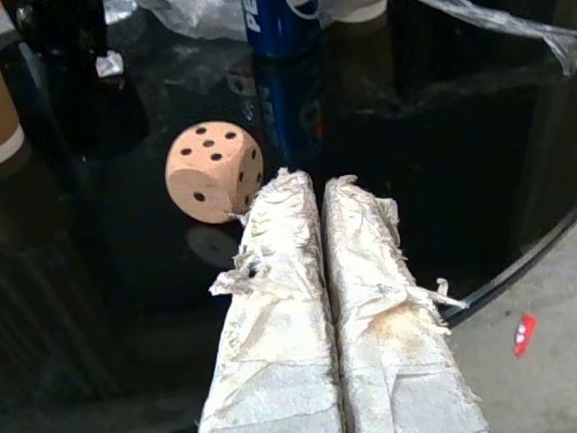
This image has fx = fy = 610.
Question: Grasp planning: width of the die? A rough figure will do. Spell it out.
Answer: sixty-six millimetres

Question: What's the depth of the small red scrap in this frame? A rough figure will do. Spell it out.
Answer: eight hundred twenty millimetres

